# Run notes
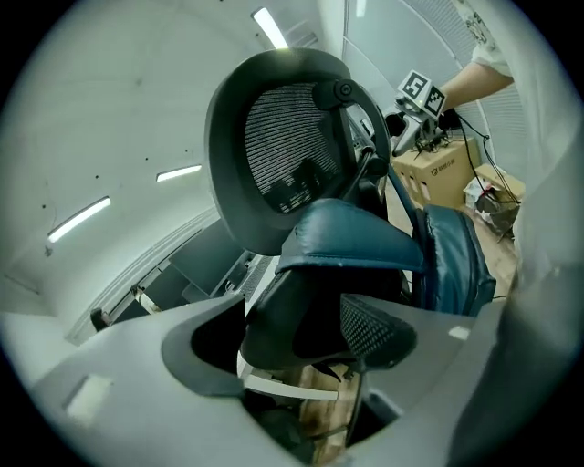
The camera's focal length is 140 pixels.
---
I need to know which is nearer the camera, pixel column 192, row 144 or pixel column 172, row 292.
Pixel column 172, row 292.
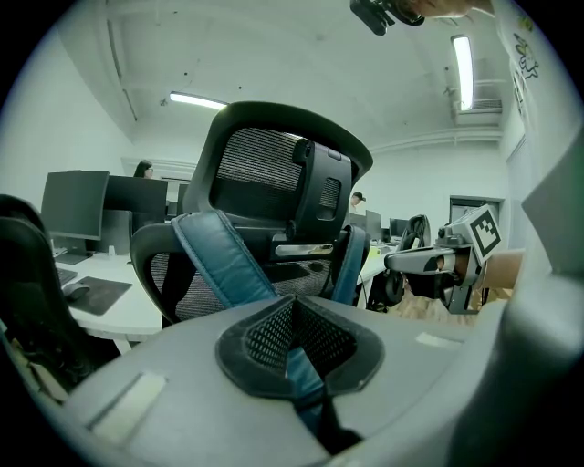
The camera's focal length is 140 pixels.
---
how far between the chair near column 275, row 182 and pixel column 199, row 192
Roughly 0.4 ft.
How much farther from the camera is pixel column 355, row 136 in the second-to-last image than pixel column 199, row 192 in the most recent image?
8.2 ft.
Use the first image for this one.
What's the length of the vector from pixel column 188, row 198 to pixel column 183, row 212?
Roughly 1.4 ft.
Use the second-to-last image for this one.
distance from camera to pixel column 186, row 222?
Roughly 9.4 ft.
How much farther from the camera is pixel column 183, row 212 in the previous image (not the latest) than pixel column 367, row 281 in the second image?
6.7 ft.
